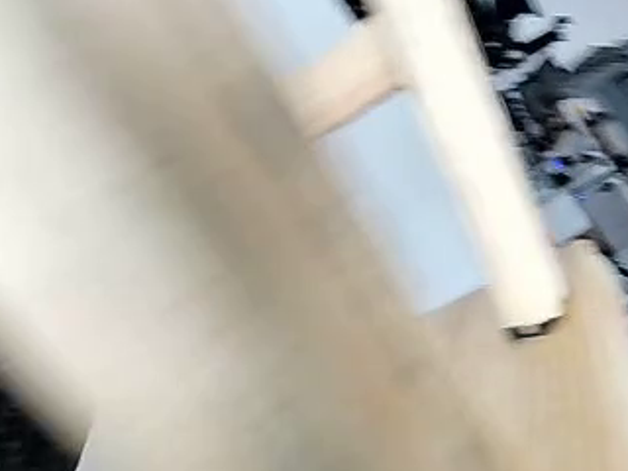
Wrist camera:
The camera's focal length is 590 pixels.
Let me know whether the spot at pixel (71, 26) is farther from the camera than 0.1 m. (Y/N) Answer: N.
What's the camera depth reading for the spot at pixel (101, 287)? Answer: Roughly 0.076 m from the viewpoint.
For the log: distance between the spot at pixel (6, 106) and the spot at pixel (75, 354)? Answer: They're about 0.029 m apart.
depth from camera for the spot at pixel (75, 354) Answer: It's about 0.068 m away.
